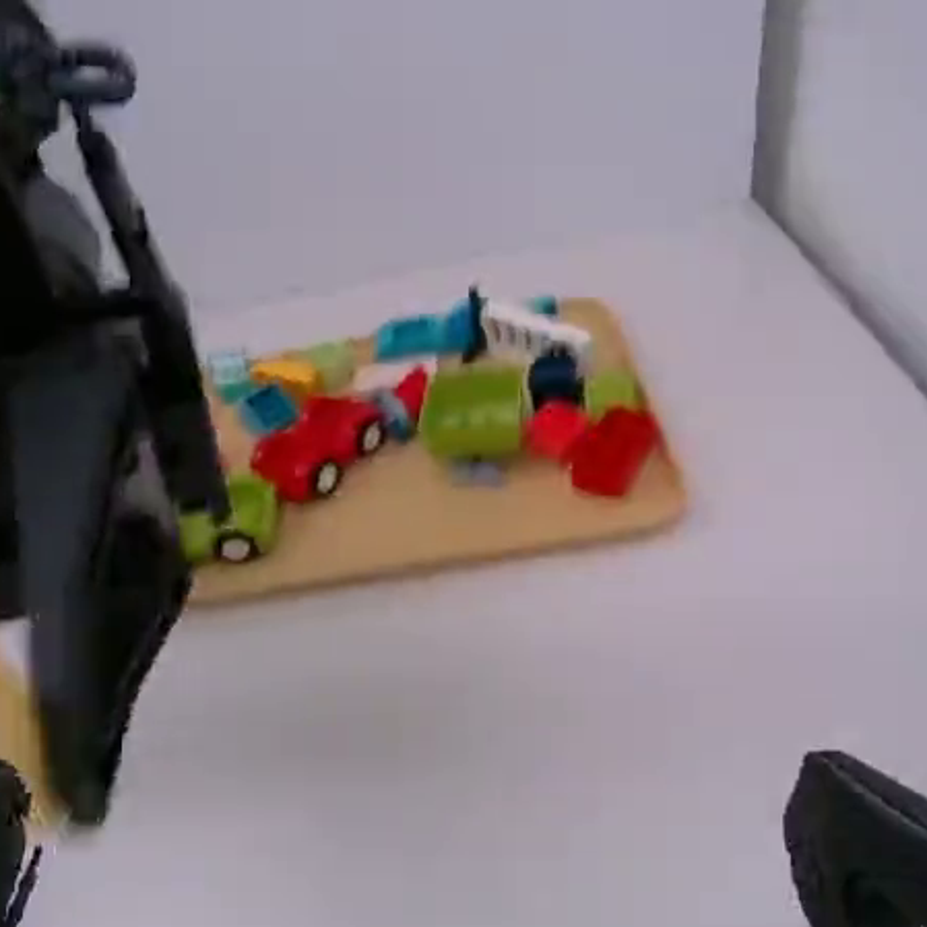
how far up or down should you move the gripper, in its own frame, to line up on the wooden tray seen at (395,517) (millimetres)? The gripper should go 165 mm down.
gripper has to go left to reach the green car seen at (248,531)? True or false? true
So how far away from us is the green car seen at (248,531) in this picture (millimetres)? Looks like 508 mm.
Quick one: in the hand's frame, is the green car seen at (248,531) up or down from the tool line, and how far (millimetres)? The gripper should go 164 mm down.
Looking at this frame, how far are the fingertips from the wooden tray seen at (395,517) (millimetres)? About 434 mm straight-line.
